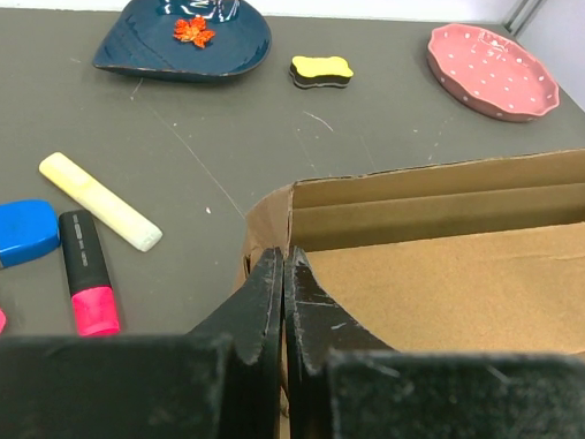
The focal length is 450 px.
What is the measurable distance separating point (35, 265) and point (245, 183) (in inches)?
7.36

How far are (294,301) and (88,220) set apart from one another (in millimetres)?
293

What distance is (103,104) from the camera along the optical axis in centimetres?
43.2

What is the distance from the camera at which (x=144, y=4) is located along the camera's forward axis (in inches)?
19.31

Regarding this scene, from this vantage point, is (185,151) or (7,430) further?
(185,151)

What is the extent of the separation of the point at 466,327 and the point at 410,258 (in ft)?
0.113

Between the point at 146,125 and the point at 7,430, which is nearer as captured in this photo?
the point at 7,430

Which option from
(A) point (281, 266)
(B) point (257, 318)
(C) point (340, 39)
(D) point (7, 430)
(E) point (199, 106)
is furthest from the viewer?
(C) point (340, 39)

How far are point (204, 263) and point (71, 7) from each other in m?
0.370

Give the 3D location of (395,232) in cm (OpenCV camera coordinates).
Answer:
(4.7, 0.6, 20.7)

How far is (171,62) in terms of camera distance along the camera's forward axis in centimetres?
47.6

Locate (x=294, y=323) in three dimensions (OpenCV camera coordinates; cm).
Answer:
(0.0, 2.0, 8.7)

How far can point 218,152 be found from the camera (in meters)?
0.434

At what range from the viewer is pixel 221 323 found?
8.8 cm

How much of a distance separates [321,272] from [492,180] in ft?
0.295

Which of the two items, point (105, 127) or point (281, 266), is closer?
point (281, 266)

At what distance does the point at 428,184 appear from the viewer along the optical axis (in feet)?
0.621

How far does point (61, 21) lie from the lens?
0.485 meters

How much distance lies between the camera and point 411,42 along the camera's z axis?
2.143ft

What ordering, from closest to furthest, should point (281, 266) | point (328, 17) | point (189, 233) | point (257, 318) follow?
point (257, 318) → point (281, 266) → point (189, 233) → point (328, 17)

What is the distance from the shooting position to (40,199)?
336 millimetres

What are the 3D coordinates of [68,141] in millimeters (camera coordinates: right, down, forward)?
(-202, -71, 396)

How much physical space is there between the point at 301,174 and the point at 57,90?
0.829 feet
